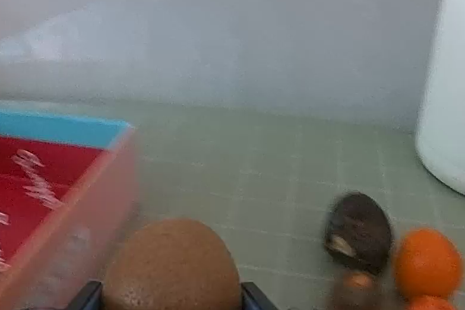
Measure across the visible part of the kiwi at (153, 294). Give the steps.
True size: about 3.8 cm
Endpoints: (102, 294), (241, 294)
Size in pixels = 241 - 102 = 139 px
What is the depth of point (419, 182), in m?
0.33
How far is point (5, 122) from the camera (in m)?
0.33
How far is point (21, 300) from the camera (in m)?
0.19
